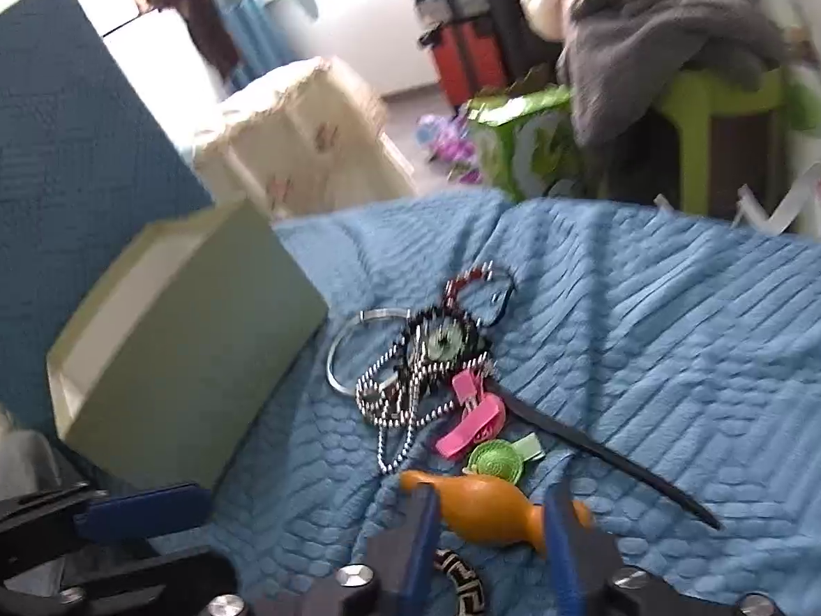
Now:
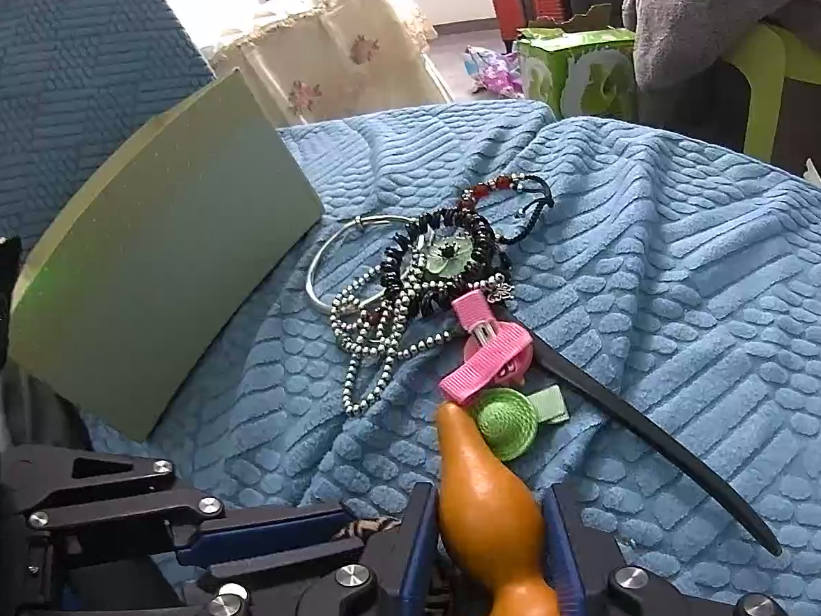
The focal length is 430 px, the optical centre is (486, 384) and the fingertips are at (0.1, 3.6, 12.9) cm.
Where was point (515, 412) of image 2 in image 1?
[506, 457]
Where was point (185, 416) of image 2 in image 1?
[235, 494]
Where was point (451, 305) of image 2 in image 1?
[451, 382]
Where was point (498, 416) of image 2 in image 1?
[493, 461]
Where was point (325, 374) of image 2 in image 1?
[359, 445]
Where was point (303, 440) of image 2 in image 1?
[351, 498]
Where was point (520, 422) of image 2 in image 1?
[510, 464]
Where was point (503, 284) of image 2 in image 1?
[489, 361]
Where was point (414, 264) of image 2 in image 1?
[417, 351]
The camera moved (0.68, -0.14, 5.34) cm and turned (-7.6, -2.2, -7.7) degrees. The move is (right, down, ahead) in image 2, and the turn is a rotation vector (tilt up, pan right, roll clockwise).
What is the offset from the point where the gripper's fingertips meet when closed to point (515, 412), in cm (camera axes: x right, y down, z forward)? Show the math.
Match in image 1: (506, 457)
Lens distortion: too large to triangulate
Depth by eye ~ 13.6 cm
Right of the camera = (x - centre x) * depth / focal length = (515 - 486) * 13.6 / 430 = 0.9 cm
Down from the camera = (y - centre y) * depth / focal length = (412 - 384) * 13.6 / 430 = 0.9 cm
Offset = (right, down, depth) - fingertips = (0.9, 0.9, 13.6) - (0.1, 3.6, 12.9) = (0.8, -2.7, 0.7) cm
Between the fingers? no
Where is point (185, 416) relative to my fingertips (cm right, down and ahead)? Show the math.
Match in image 1: (235, 494)
Lens distortion: too large to triangulate
Depth by eye ~ 18.4 cm
Right of the camera ~ -15.8 cm
Down from the camera ~ 1.6 cm
Offset = (right, down, depth) - fingertips = (-15.8, 1.6, 18.4) - (0.1, 3.6, 12.9) = (-15.9, -2.0, 5.5) cm
Between the fingers? no
